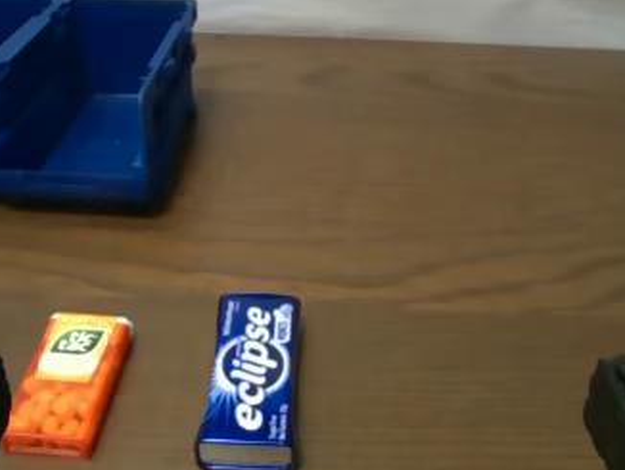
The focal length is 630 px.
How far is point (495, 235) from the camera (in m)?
0.38
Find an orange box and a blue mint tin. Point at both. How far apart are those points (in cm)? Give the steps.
Orange box: at (62, 398), depth ~ 26.0 cm
Blue mint tin: at (244, 438), depth ~ 24.1 cm
Offset in the image plane ~ 7.8 cm
Depth offset = 26.0 - 24.1 = 1.9 cm
Distance = sqrt(offset in the image plane**2 + depth offset**2) = sqrt(7.8**2 + 1.9**2) = 8.0 cm
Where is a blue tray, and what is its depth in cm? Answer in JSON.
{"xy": [10, 96], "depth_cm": 37.4}
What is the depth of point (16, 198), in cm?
37.5
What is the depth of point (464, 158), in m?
0.45
